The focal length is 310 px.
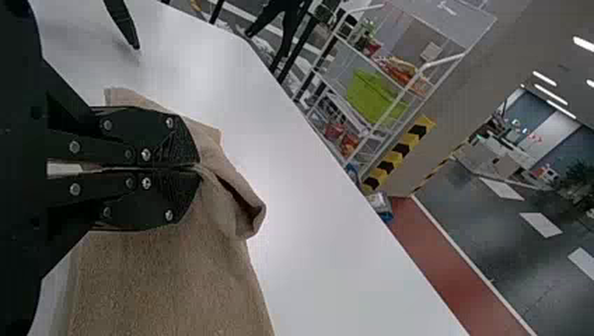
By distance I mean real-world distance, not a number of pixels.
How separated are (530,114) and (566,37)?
774.5 cm

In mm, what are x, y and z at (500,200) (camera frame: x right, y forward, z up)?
(3668, 5558, -630)

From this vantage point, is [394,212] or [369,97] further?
[394,212]

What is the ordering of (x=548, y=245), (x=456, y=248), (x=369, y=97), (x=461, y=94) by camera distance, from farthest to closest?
(x=548, y=245), (x=456, y=248), (x=461, y=94), (x=369, y=97)

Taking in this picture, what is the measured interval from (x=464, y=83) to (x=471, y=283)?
166.1 centimetres

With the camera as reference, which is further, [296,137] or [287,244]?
[296,137]

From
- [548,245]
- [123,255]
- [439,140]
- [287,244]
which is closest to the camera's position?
[123,255]

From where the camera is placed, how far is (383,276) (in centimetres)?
48.1

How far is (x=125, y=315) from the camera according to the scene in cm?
24.0

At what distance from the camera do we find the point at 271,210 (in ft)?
1.49

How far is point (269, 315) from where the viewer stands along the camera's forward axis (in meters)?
0.32

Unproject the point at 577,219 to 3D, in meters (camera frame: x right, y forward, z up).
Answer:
(7.668, 8.375, -1.456)

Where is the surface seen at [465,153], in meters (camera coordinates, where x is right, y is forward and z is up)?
(3.445, 6.352, 0.282)

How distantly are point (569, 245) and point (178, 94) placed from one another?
7.50 meters

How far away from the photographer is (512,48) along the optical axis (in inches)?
81.08

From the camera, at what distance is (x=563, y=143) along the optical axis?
845.1 centimetres

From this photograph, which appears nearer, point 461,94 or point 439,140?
point 461,94

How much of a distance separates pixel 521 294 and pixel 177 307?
3.62 m

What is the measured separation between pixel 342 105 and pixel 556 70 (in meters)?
7.84

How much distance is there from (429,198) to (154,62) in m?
3.56

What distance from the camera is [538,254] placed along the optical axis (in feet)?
13.92

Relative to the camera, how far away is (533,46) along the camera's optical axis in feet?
7.04

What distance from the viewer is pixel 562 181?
868.5 centimetres
